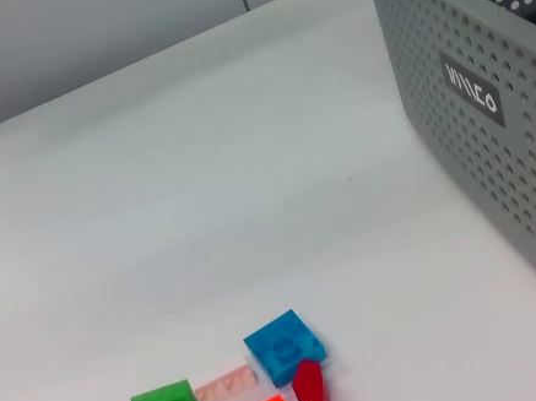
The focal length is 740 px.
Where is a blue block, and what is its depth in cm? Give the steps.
Pixel: (282, 342)
Endpoints: (260, 364), (311, 332)
Size in the image = sqrt((311 - 260)^2 + (364 - 332)^2) = 60 px
Real size ≈ 3.1 cm
Depth = focal length * real size / size in the image = 740 * 3.1 / 60 = 38.2 cm
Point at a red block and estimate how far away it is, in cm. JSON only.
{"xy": [310, 388], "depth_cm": 35.5}
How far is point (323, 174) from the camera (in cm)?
50.6
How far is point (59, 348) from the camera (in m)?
0.461
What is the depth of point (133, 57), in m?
0.835
